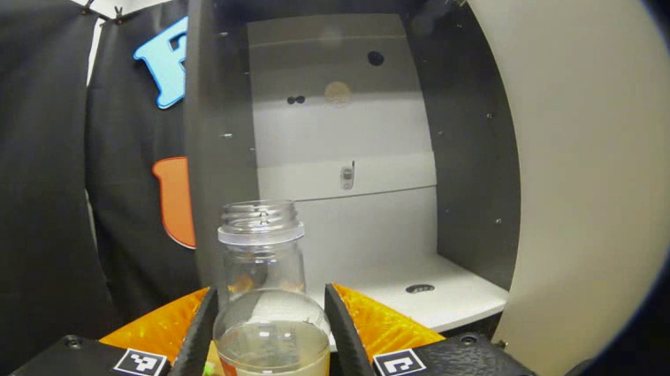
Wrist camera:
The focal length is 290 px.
Operator: From the camera's point of view, is point <239, 57> or point <55, 143> farther away? Reply in plain English.
Robot: Measured from the camera, the farther of point <55, 143> and point <239, 57> is point <55, 143>.
Operator: Give an estimate of the distance between point <239, 57> and point <55, 143>. Use inches. Reply in plain English.
Robot: The actual distance between point <239, 57> and point <55, 143> is close to 24.9 in.
Operator: How far off is point <123, 259> from point <245, 364> (inches)? Reply in plain English.
Robot: The distance of point <245, 364> from point <123, 259> is about 31.7 in.
Operator: I'd like the distance from the camera to point <493, 173>. Use inches. Reply in plain English.
Robot: The estimated depth of point <493, 173> from the camera is 13.3 in.
Operator: What's the camera's distance to point <173, 48> (inches)? Reply in plain English.
Robot: Point <173, 48> lies at roughly 26.2 in from the camera.
Operator: Farther one, point <245, 364> or point <123, 259>? Reply in plain English.
Robot: Between point <245, 364> and point <123, 259>, the greater distance from the camera belongs to point <123, 259>.
Operator: How far is point <41, 109> from me, looking through this camera (inches)? Reply in plain English.
Robot: From where the picture was taken, point <41, 109> is about 16.9 in away.
